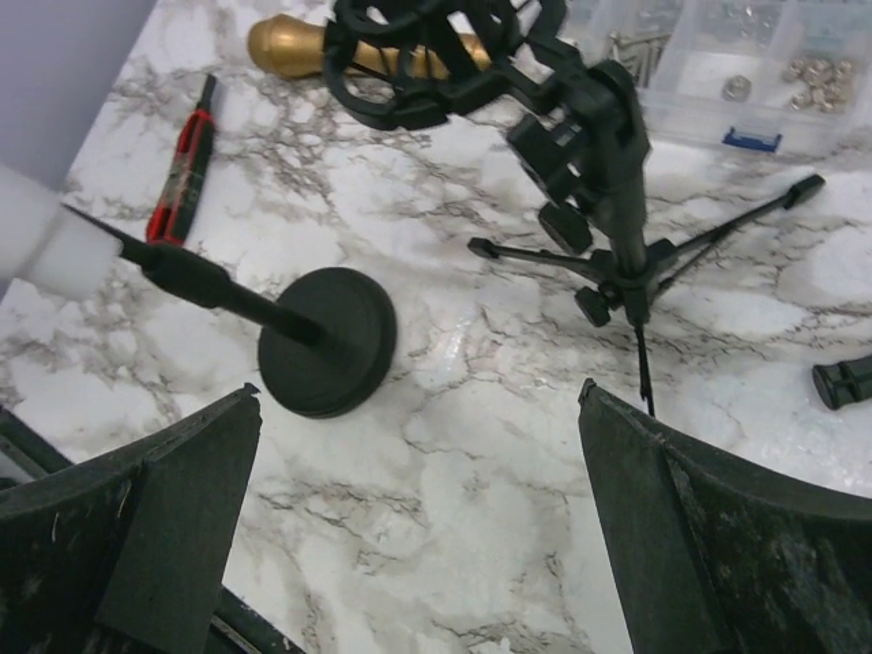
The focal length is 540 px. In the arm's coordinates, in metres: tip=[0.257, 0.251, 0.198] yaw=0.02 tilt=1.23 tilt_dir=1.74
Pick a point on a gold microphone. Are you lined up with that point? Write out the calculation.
Gold microphone: at (282, 41)
Where the gripper would land if lowered straight down: (550, 457)
Gap right in the picture ≈ -0.183 m
Gap up in the picture ≈ 0.334 m
Picture right, in the arm's axes = (cos(yaw), sin(yaw)) = (cos(0.02), sin(0.02)) = (1.000, 0.020)
Picture up, in the arm's axes = (-sin(yaw), cos(yaw)) = (-0.020, 1.000)
Move = gap right * picture right + gap up * picture up = -0.183 * (1.000, 0.020) + 0.334 * (-0.020, 1.000) = (-0.190, 0.330) m
New position = tip + move = (0.257, 0.251) + (-0.190, 0.330) = (0.067, 0.581) m
Distance to move = sqrt((-0.190)^2 + 0.330^2) = 0.381 m
Lined up (within 0.02 m)? 0.381 >= 0.02, so no
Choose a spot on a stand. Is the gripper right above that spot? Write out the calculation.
Stand: at (329, 337)
Where the gripper would land if lowered straight down: (550, 457)
Gap right in the picture ≈ -0.144 m
Gap up in the picture ≈ 0.086 m
Picture right, in the arm's axes = (cos(yaw), sin(yaw)) = (cos(0.02), sin(0.02)) = (1.000, 0.020)
Picture up, in the arm's axes = (-sin(yaw), cos(yaw)) = (-0.020, 1.000)
Move = gap right * picture right + gap up * picture up = -0.144 * (1.000, 0.020) + 0.086 * (-0.020, 1.000) = (-0.146, 0.083) m
New position = tip + move = (0.257, 0.251) + (-0.146, 0.083) = (0.111, 0.334) m
Distance to move = sqrt((-0.146)^2 + 0.083^2) = 0.168 m
Lined up (within 0.02 m)? 0.168 >= 0.02, so no
